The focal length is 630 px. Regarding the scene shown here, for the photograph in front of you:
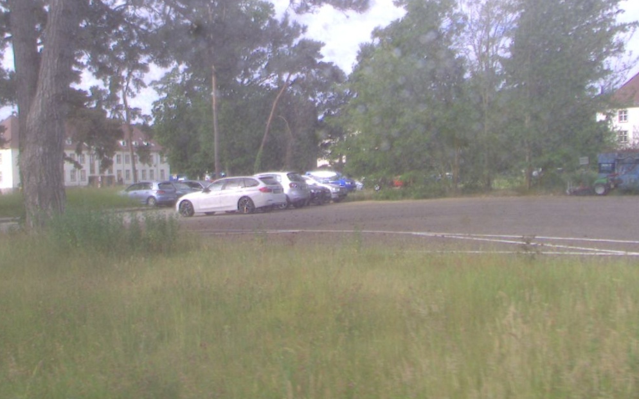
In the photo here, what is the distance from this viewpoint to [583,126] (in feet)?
96.8

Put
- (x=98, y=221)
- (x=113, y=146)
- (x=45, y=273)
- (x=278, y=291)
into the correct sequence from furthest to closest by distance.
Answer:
1. (x=113, y=146)
2. (x=98, y=221)
3. (x=45, y=273)
4. (x=278, y=291)

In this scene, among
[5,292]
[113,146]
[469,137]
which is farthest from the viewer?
[113,146]

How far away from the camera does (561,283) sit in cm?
570

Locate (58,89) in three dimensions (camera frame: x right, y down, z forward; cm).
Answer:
(-482, -195, 1128)

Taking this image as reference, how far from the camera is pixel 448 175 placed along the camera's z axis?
28.3 metres

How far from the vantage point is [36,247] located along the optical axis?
8695 mm

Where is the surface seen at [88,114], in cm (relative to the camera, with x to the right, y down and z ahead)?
(-1390, -491, 3691)

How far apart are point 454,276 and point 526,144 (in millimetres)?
23738

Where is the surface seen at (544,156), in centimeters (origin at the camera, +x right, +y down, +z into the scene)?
(927, -171, 2697)

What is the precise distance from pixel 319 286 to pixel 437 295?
122 cm

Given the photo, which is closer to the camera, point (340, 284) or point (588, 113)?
point (340, 284)

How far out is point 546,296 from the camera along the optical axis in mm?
5069

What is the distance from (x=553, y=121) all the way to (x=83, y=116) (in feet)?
90.5

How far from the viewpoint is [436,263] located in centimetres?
694

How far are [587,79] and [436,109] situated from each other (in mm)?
8076

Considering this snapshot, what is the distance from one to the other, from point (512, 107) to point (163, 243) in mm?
19711

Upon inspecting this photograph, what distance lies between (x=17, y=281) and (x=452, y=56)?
2444 centimetres

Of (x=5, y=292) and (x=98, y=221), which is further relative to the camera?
(x=98, y=221)

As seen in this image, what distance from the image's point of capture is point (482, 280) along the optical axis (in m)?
5.72

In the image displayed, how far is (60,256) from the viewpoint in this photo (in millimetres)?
8262

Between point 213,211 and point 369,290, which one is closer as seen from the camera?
point 369,290

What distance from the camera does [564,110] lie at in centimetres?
3003
